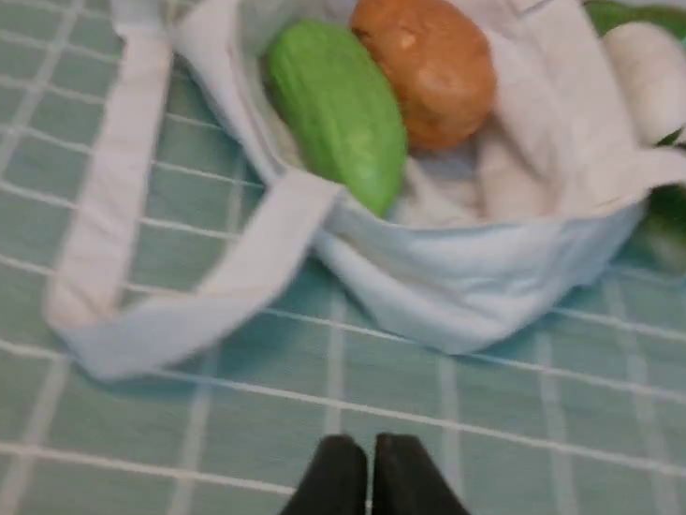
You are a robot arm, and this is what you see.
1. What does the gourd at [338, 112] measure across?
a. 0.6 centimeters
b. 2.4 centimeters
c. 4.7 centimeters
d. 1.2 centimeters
c
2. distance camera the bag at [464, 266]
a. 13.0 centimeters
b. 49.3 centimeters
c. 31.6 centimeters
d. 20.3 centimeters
c
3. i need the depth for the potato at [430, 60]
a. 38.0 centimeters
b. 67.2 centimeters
a
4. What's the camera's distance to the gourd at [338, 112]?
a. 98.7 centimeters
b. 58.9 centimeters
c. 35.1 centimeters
c
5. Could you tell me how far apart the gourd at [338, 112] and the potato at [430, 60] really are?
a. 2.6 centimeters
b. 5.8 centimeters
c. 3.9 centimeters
b
